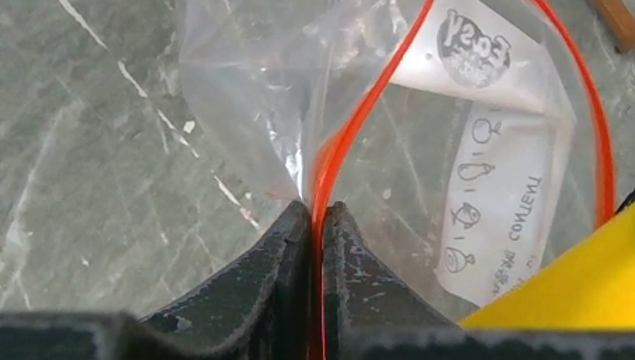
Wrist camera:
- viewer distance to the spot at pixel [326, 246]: 0.112 metres.
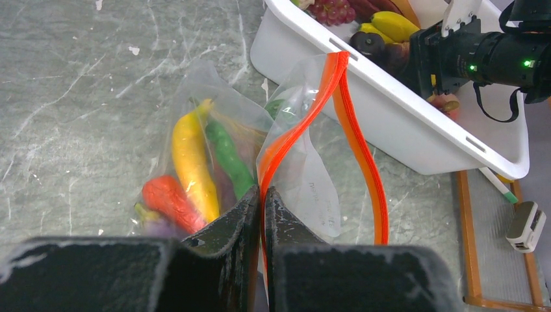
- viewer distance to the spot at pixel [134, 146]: 0.321 metres.
